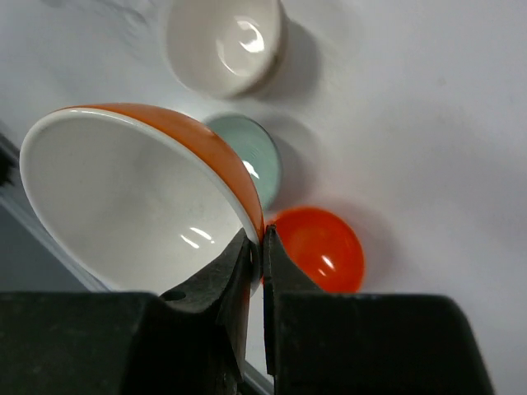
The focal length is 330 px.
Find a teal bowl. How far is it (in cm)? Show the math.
Location: (249, 140)
Edges: (228, 115), (278, 190)
Apparent size = √((278 - 228)² + (190 - 115)²) = 90 px
Physical size ≈ 9.3 cm
Depth = focal length · physical size / apparent size = 330 · 9.3 / 90 = 34.1 cm
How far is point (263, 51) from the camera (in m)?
0.356
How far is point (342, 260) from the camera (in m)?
0.331
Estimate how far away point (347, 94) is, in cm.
33.6
